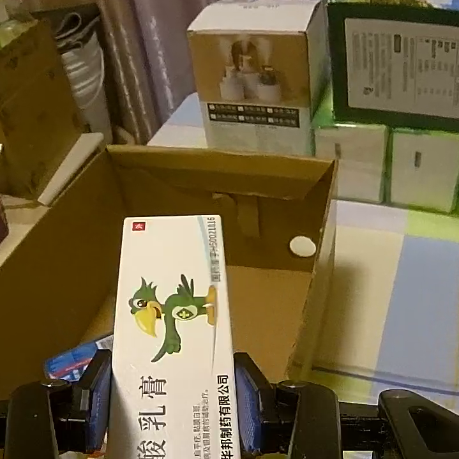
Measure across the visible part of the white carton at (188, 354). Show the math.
Real span ≈ 3.4 cm
Endpoints: (112, 356), (232, 354)
Span in pixels = √((232 - 112)² + (356 - 354)²) = 120 px
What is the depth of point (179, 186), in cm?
43.0
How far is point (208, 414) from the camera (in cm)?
12.3
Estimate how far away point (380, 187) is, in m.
0.476
